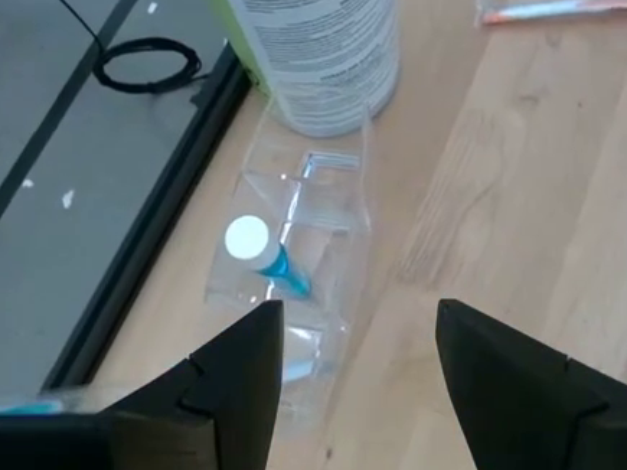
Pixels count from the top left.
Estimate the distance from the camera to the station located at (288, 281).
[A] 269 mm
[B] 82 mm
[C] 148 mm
[A] 269 mm
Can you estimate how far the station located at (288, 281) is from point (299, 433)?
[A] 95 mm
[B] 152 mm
[A] 95 mm
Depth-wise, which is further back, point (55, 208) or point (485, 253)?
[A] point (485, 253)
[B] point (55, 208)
[B] point (55, 208)
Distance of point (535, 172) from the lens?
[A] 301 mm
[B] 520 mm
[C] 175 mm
[A] 301 mm
